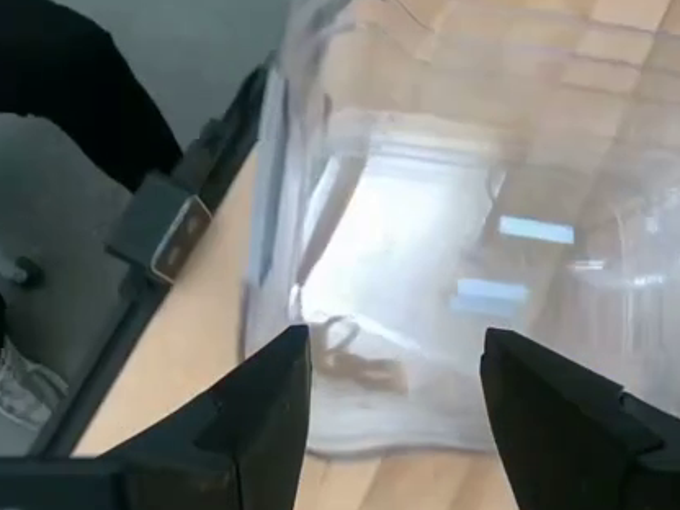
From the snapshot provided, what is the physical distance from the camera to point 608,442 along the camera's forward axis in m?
0.06

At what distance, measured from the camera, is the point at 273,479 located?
73 mm

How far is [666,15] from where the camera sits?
1.169ft

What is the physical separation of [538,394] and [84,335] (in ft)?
3.62

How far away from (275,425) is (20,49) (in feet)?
1.99

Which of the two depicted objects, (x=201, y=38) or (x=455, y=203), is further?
(x=201, y=38)

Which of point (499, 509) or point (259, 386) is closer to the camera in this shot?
point (259, 386)

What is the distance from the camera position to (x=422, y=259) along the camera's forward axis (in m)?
0.31

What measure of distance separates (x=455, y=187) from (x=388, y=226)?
0.161ft

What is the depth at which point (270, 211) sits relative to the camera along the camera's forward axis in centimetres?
30.3

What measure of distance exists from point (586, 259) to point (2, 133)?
116.6 centimetres

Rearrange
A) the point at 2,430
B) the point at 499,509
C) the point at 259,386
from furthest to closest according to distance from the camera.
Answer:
the point at 2,430 > the point at 499,509 > the point at 259,386

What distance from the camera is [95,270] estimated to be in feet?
3.48

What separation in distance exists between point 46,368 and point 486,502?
0.97m

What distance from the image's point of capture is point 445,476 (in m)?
0.29

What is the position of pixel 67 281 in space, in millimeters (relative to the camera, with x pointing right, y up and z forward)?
(-536, -53, 1053)

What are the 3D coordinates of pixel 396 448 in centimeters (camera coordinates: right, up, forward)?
(3.1, -10.6, 28.9)

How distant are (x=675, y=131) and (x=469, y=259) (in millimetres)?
170

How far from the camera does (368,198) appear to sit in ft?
1.03

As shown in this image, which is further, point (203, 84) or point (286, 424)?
point (203, 84)

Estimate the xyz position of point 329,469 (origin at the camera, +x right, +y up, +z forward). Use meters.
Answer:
(-0.005, -0.115, 0.284)

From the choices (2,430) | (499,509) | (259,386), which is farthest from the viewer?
(2,430)

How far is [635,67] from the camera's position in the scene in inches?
13.67
